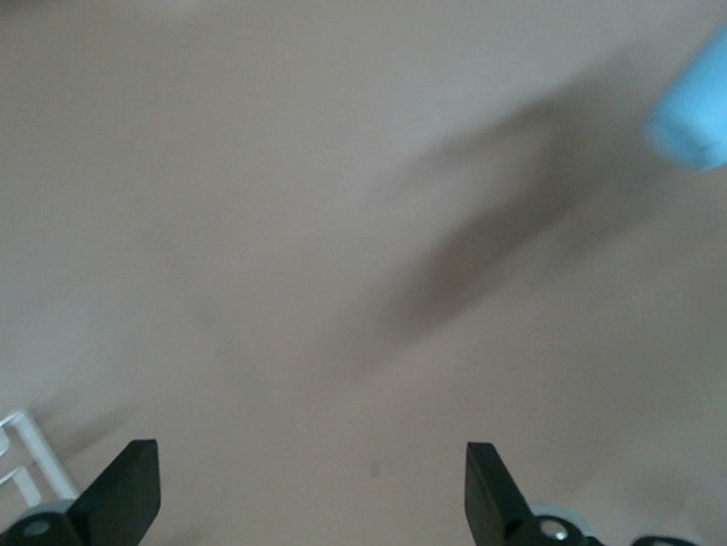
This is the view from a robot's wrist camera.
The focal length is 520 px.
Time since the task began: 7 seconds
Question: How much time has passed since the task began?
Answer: 7 seconds have passed since the task began.

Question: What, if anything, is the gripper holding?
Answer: The gripper isn't holding anything.

Question: Tell me the distance from the viewpoint to the point at (x=283, y=439).
Answer: 60.2 cm

Question: What's the distance to the point at (x=26, y=307) from the camera position?
Answer: 55.4 cm

Question: what is distance of the point at (x=657, y=235) to the camera
Answer: 70.7 cm

Question: Which one is deeper in the image, the point at (x=26, y=314) or the spot at (x=723, y=89)?
Answer: The point at (x=26, y=314)

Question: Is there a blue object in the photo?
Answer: Yes, there is.

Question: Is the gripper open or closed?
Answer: It is open.

